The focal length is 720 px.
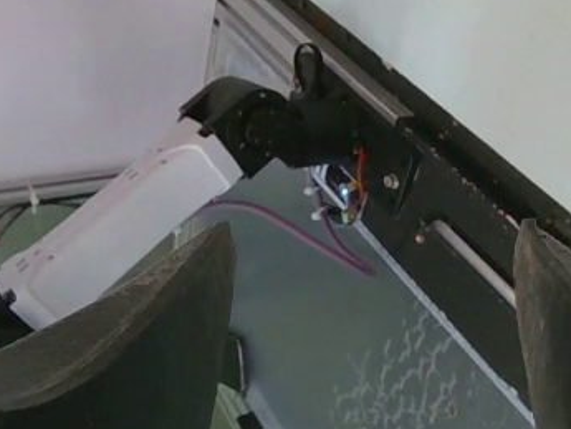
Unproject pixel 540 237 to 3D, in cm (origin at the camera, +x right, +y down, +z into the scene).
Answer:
(4.8, 0.4, 12.9)

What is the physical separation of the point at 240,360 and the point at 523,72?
0.608 meters

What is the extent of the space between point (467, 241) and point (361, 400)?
250 mm

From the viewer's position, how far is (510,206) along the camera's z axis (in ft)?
1.737

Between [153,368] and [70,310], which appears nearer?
[153,368]

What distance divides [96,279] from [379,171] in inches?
9.99

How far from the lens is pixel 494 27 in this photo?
503mm

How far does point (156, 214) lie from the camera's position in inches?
22.65

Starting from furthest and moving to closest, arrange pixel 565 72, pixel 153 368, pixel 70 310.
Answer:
1. pixel 70 310
2. pixel 565 72
3. pixel 153 368

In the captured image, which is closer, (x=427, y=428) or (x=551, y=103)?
(x=551, y=103)

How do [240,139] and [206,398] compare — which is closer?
[206,398]

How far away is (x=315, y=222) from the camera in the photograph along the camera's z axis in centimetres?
76.1

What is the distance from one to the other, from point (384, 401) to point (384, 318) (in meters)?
0.086

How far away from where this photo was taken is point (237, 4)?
83.4 cm

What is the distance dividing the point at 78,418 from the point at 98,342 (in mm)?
15

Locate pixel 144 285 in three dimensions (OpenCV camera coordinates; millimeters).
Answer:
(-20, 10, 111)

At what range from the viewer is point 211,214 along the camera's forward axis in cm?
101.1

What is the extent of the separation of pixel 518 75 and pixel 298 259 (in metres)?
0.378

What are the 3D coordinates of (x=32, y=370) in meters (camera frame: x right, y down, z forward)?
(-0.026, 0.016, 0.081)

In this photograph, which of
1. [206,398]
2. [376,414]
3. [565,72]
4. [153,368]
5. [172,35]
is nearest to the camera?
[153,368]

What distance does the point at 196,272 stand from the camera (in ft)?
0.393

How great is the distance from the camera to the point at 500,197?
536 millimetres

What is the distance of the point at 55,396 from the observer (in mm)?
71
